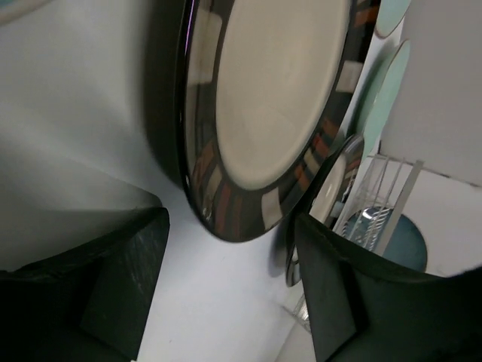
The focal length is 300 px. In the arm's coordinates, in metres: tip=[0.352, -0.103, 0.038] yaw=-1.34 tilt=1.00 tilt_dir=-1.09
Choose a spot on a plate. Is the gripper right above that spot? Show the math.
Plate: at (324, 200)
Going straight down, the gripper lands at: (217, 211)
Offset right in the image ≈ 0.254 m
Offset up in the image ≈ -0.184 m (measured parallel to the ground, though from here the point appears above the landing spot)
Image right, in the arm's axes = (cos(yaw), sin(yaw)) = (cos(-1.34), sin(-1.34)) = (0.229, -0.973)
Image up, in the arm's axes = (-sin(yaw), cos(yaw)) = (0.973, 0.229)
Move = offset right * image right + offset up * image up = 0.254 * (0.229, -0.973) + (-0.184) * (0.973, 0.229) = (-0.121, -0.289) m
Goal = tip + move = (0.352, -0.103) + (-0.121, -0.289) = (0.231, -0.392) m
Length of the move = sqrt((-0.121)^2 + (-0.289)^2) = 0.313 m
Lined up (within 0.02 m)? 0.313 >= 0.02, so no
